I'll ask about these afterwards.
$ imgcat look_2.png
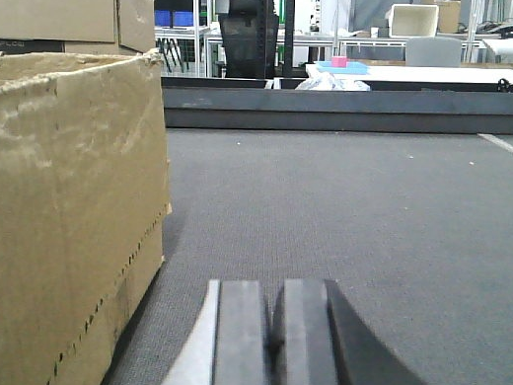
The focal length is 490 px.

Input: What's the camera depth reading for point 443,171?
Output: I'd say 746 mm.
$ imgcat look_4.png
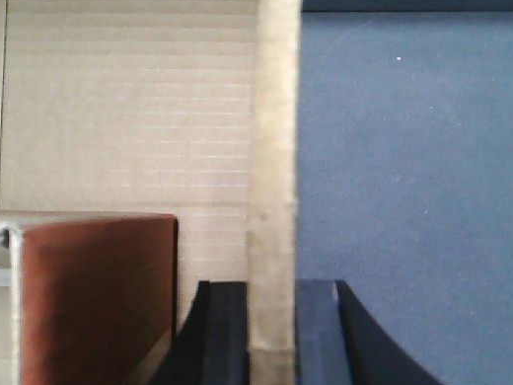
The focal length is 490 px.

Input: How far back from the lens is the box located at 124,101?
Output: 276 mm.
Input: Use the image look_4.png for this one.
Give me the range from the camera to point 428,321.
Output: About 513 mm.
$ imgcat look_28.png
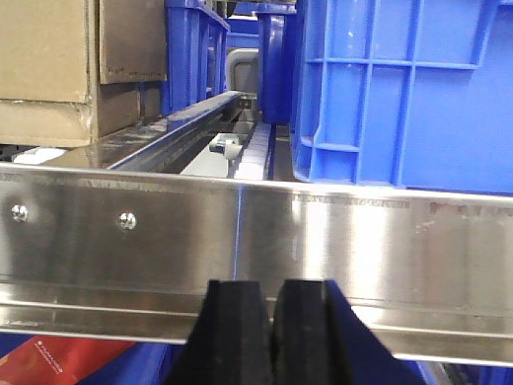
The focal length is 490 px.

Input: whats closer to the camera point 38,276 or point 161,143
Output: Should be point 38,276.
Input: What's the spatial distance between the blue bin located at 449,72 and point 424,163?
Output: Roughly 57 mm.
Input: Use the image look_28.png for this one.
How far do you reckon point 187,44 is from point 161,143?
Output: Looks like 350 mm.
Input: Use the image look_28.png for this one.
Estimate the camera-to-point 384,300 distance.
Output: It's about 264 mm away.
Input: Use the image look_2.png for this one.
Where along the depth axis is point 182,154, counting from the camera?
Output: Approximately 856 mm.
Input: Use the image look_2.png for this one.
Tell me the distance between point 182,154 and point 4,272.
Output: Roughly 675 mm.
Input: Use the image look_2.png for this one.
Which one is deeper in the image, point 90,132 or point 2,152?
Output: The more distant is point 90,132.
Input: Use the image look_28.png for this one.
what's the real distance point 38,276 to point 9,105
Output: Around 210 mm, point to point.
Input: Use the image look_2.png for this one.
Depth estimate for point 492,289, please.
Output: It's roughly 432 mm from the lens.
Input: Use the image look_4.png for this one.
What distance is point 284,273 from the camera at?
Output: It's 82 mm away.
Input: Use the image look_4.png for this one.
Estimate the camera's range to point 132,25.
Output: 277 mm, roughly.
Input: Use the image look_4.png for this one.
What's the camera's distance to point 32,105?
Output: Around 269 mm.
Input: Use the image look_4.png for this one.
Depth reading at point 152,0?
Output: It's roughly 282 mm from the lens.
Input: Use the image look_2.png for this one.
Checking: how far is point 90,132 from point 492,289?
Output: roughly 362 mm
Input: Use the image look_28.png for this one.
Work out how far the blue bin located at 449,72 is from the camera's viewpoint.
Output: It's about 286 mm away.
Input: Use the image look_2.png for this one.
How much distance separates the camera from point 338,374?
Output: Depth: 82 mm.
